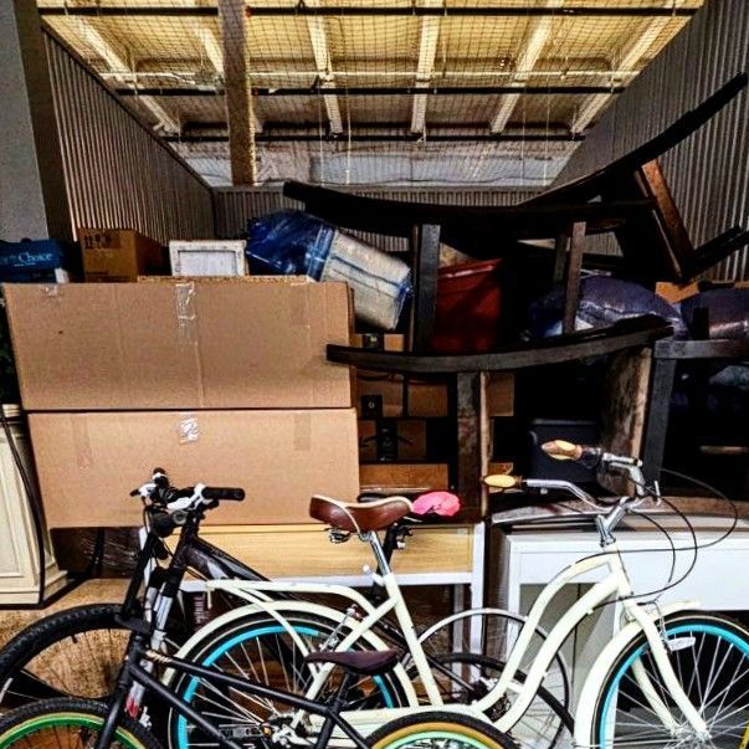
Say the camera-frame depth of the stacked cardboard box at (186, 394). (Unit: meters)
About 2.0 m.
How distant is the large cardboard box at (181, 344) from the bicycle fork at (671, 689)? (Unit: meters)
About 1.9 m.
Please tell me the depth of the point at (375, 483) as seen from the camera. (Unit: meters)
About 2.2 m.
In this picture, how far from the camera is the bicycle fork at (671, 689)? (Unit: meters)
About 1.8 m.
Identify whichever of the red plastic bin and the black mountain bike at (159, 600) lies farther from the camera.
The red plastic bin.
